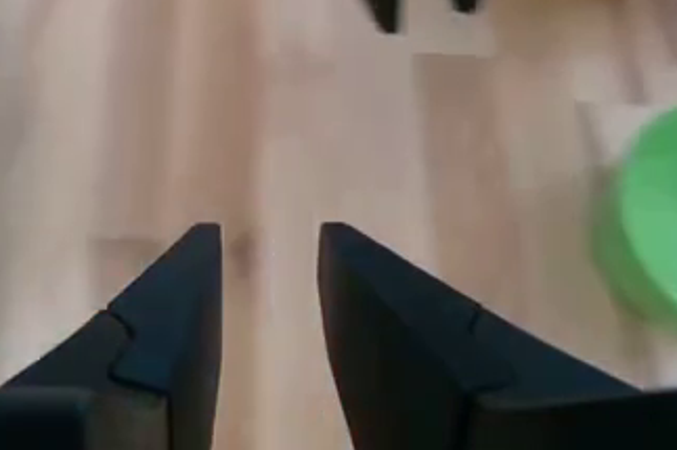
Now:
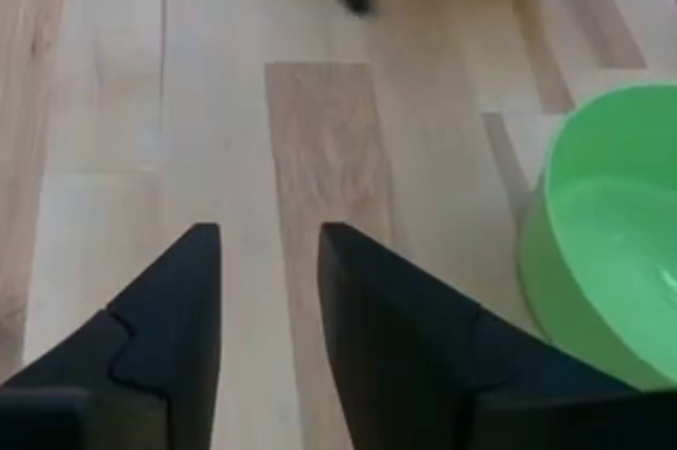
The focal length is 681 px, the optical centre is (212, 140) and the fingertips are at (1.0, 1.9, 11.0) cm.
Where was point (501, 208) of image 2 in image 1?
[586, 178]
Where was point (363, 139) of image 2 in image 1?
[488, 118]
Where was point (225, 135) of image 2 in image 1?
[385, 110]
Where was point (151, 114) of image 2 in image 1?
[331, 91]
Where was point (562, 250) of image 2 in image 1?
[627, 218]
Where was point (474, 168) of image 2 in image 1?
[569, 145]
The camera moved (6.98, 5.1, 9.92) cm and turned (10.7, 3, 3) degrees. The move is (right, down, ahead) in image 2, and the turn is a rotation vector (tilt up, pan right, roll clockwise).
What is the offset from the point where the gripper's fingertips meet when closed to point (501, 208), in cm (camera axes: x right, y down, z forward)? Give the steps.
Match in image 1: (586, 178)
Lens distortion: small
With the camera's turn undone = (586, 178) rotated by (-10.7, -3, -3) degrees = (554, 287)
Parallax in y = 287 − 208 = 79 px
Pixels from centre = 287 − 140 = 147 px
Depth = (focal length × move down − pixels from centre × move ahead) ÷ parallax = (681 × 5.1 − 147 × 9.92) ÷ 79 = (3473.1 − 1458.24) ÷ 79 = 2014.86 ÷ 79 = 25.5 cm
Right of the camera = (x − centre x) × depth ÷ focal length = (501 − 212) × 25.5 ÷ 681 = 10.8 cm
Down from the camera = (y − centre y) × depth ÷ focal length = (208 − 140) × 25.5 ÷ 681 = 2.5 cm
From the fingertips = (right, down, depth) − fingertips = (10.8, 2.5, 25.5) − (1.0, 1.9, 11.0) = (9.8, 0.6, 14.5) cm
Between the fingers? no
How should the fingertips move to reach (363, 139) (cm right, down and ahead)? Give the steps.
Match in image 1: (488, 118)
Lens distortion: small
With the camera's turn undone = (488, 118) rotated by (-10.7, -3, -3) degrees = (451, 232)
Parallax in y = 232 − 139 = 93 px
Pixels from centre = 232 − 140 = 92 px
Depth = (focal length × move down − pixels from centre × move ahead) ÷ parallax = (681 × 5.1 − 92 × 9.92) ÷ 93 = (3473.1 − 912.64) ÷ 93 = 2560.46 ÷ 93 = 27.5 cm
Right of the camera = (x − centre x) × depth ÷ focal length = (363 − 212) × 27.5 ÷ 681 = 6.1 cm
Down from the camera = (y − centre y) × depth ÷ focal length = (139 − 140) × 27.5 ÷ 681 = 0.0 cm
From the fingertips = (right, down, depth) − fingertips = (6.1, 0.0, 27.5) − (1.0, 1.9, 11.0) = (5.1, -1.9, 16.5) cm
Between the fingers? no
